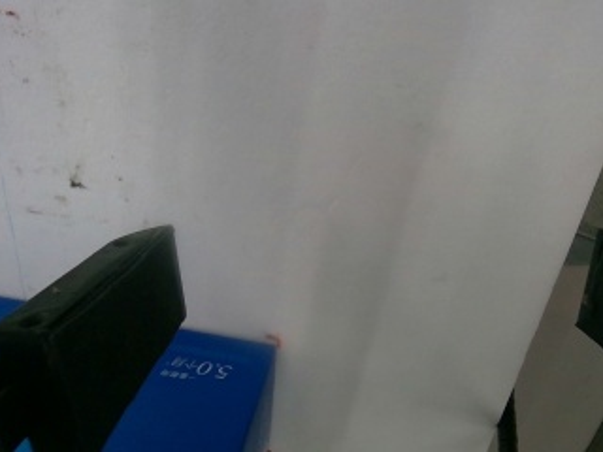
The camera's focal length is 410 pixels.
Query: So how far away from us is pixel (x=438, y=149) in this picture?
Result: Its depth is about 7.5 in.
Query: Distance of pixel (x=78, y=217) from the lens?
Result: 9.1 in or so.
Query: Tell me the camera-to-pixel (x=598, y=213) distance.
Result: 11.2 in, roughly.
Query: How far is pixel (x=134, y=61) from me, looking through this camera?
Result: Estimated at 7.7 in.
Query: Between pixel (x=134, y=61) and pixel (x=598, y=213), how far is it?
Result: Around 12.5 in.
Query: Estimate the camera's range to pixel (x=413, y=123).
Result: 7.3 in from the camera.
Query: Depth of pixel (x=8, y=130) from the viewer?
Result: Roughly 8.6 in from the viewpoint.
